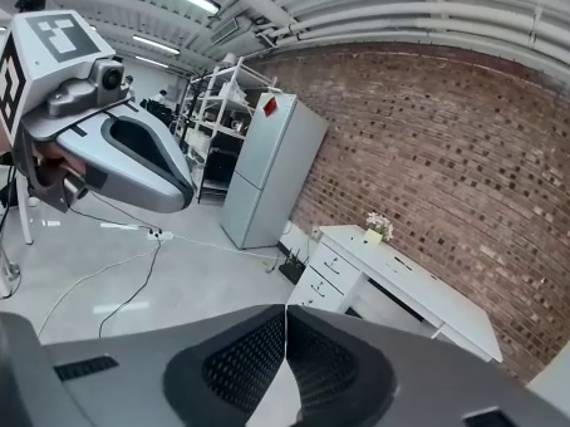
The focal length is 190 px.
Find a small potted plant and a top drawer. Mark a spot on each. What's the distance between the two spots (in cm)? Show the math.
Small potted plant: pixel (381, 229), depth ≈ 129.6 cm
Top drawer: pixel (328, 263), depth ≈ 117.9 cm
Difference in the image plane ≈ 46.4 cm
Depth difference = 129.6 − 117.9 = 11.7 cm
Total distance = √(difference in the image plane² + depth difference²) = √(46.4² + 11.7²) = 47.9 cm
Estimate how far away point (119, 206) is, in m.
1.67
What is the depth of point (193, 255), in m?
1.57
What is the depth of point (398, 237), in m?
1.41
